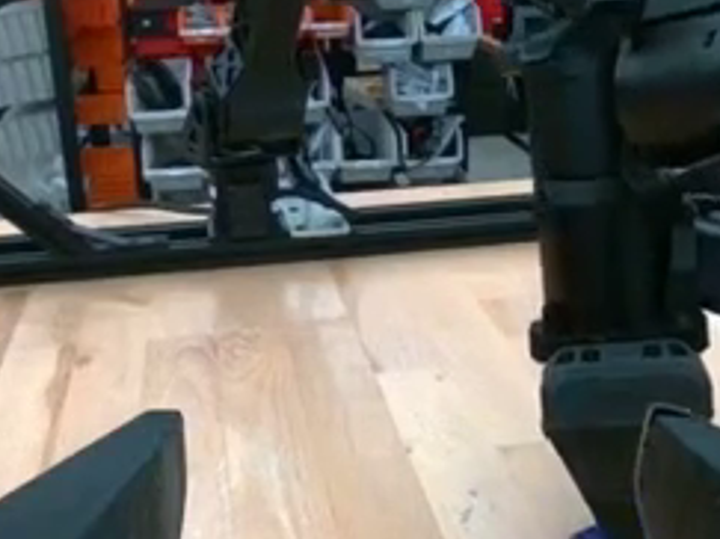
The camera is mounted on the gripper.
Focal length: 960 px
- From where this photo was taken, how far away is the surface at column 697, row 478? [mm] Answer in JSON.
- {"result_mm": 92}
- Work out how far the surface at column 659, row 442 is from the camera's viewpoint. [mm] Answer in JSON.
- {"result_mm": 102}
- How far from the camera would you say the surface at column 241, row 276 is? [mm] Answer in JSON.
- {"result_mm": 747}
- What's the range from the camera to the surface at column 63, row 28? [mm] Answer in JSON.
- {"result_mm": 2516}
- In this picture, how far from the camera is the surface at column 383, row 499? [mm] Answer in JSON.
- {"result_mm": 464}
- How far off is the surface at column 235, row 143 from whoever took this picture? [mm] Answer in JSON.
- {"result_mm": 744}
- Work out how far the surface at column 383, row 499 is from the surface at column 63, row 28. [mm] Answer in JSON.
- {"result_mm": 2326}
